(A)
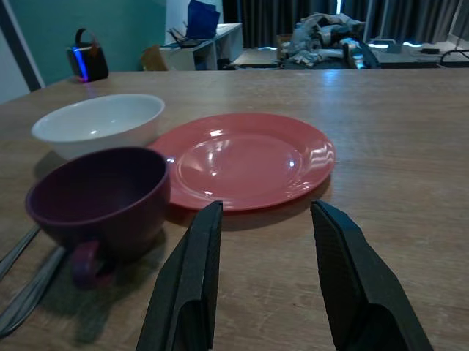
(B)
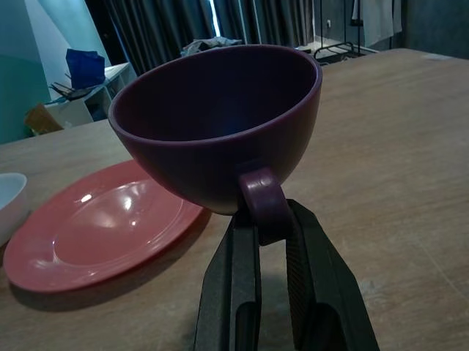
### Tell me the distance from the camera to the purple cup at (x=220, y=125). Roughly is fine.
About 0.17 m.

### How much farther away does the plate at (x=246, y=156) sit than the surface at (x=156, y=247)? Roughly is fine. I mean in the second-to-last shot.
It's 0.10 m deeper.

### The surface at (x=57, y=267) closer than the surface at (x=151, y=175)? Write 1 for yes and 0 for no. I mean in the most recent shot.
0

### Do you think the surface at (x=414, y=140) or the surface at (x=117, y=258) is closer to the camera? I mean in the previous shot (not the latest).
Going with the surface at (x=117, y=258).

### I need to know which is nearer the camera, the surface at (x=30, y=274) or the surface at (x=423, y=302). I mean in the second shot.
The surface at (x=423, y=302), it seems.

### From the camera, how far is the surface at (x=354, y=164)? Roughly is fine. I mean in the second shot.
That's 0.29 m.

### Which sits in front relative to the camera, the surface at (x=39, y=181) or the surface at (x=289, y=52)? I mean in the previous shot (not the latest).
The surface at (x=39, y=181) is the nearer one.

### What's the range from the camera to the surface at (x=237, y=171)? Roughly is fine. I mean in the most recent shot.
Roughly 0.09 m from the viewpoint.

